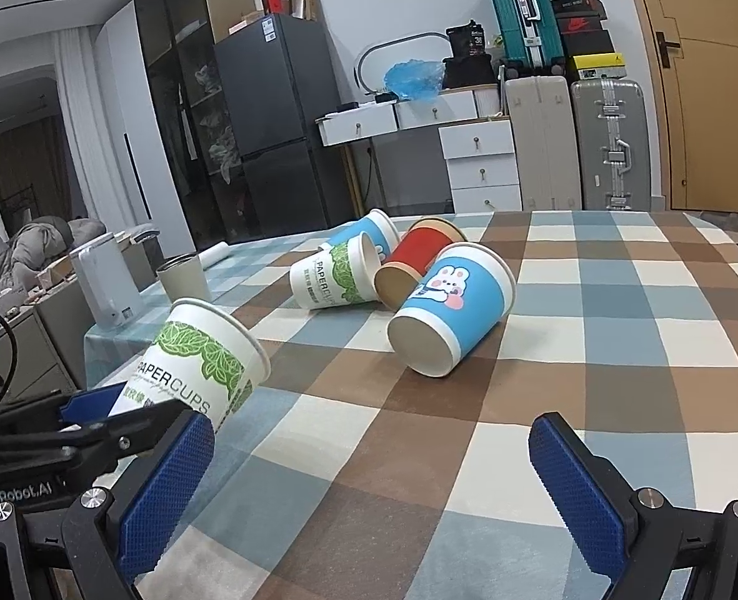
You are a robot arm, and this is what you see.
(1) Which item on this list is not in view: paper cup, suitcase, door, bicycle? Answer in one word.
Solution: Bicycle
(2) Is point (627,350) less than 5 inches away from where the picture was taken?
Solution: No
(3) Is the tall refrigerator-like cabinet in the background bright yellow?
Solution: No, it is dark grey.
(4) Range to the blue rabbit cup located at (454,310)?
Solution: About 10.1 inches
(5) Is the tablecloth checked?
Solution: Yes, it is checked.
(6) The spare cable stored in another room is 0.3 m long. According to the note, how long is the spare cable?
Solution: 0.3 m long
